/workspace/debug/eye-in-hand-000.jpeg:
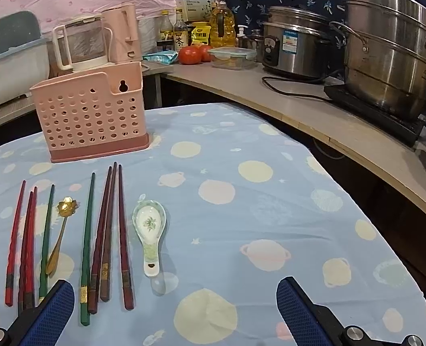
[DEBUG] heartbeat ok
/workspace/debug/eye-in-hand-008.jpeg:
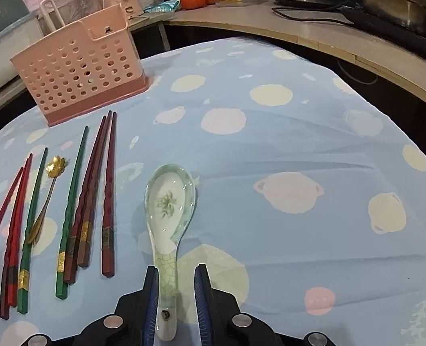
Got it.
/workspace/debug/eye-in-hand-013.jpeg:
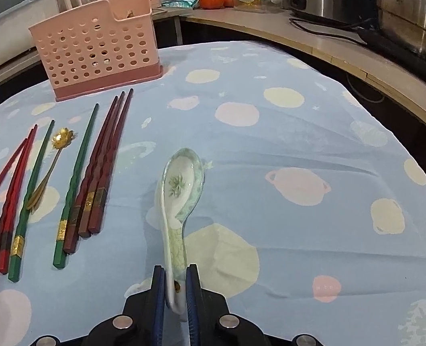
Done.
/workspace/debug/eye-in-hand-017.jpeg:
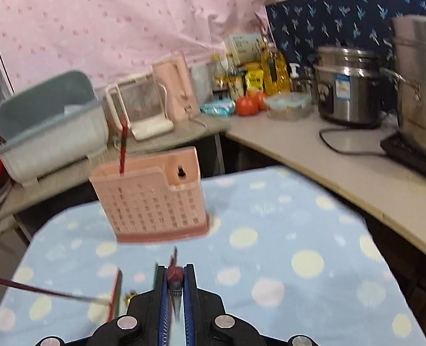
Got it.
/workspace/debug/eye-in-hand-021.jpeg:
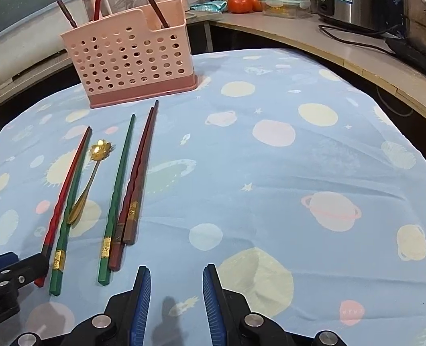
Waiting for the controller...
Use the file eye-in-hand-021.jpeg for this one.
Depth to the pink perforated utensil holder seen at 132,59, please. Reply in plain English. Along the camera's viewing axis, the pink perforated utensil holder seen at 132,59 is 12.9 inches out.
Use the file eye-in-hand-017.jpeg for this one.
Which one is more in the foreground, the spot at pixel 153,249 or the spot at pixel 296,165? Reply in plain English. The nearer to the camera, of the spot at pixel 153,249 and the spot at pixel 296,165, is the spot at pixel 153,249.
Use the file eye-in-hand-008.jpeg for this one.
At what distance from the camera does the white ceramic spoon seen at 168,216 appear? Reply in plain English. The range from the camera to the white ceramic spoon seen at 168,216 is 6.7 inches.
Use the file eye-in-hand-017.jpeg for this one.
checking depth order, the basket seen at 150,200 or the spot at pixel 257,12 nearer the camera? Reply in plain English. Of the two, the basket seen at 150,200 and the spot at pixel 257,12, the one nearest the camera is the basket seen at 150,200.
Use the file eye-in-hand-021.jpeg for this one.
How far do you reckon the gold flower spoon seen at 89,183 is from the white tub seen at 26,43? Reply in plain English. In the real scene, the gold flower spoon seen at 89,183 and the white tub seen at 26,43 are separated by 24.9 inches, point to point.
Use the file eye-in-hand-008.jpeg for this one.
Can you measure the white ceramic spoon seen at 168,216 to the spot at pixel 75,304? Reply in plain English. As the crow flies, the white ceramic spoon seen at 168,216 to the spot at pixel 75,304 is 3.6 inches.
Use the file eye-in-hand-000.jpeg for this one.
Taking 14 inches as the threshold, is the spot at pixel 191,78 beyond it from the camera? yes
